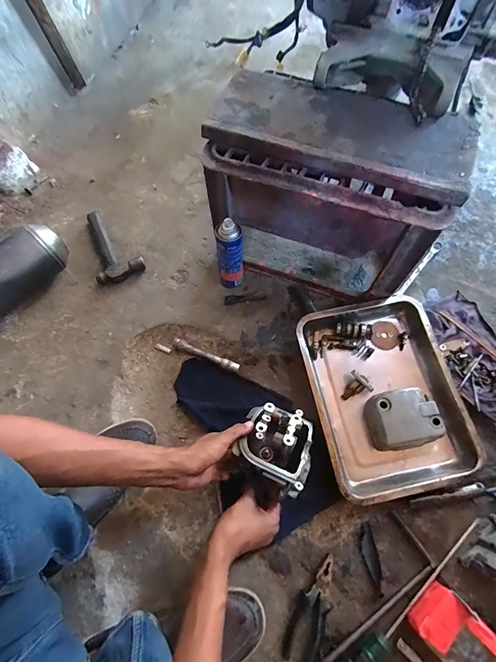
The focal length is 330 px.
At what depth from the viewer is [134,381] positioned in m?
0.671

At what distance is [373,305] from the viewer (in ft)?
2.206

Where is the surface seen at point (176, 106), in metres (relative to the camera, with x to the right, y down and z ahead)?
(-0.213, -0.664, 0.964)

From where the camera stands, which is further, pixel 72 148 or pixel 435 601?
pixel 72 148

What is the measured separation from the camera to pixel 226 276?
2.333 feet

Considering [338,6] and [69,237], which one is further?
[69,237]

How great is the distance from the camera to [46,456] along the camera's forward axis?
388 millimetres

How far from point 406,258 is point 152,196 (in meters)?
0.648

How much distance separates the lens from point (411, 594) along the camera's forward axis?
0.528 m

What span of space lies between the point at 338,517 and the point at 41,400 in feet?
1.968

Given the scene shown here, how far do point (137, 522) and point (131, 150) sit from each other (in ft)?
3.041

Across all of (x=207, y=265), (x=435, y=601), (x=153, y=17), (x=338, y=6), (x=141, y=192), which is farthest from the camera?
(x=153, y=17)

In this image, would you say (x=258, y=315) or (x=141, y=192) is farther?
(x=141, y=192)

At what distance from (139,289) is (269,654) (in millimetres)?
703

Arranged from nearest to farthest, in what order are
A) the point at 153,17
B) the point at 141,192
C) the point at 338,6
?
the point at 338,6 < the point at 141,192 < the point at 153,17

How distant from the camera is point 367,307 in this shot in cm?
67.3

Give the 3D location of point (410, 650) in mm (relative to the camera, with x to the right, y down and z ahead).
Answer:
(246, 484, 493)

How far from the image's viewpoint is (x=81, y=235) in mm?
791

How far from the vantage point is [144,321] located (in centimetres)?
70.5

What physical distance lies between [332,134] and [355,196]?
10.7cm

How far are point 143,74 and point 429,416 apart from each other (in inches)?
46.90

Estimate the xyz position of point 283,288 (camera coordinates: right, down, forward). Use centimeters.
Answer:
(8.0, -9.7, 73.7)

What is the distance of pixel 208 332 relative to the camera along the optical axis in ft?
2.297
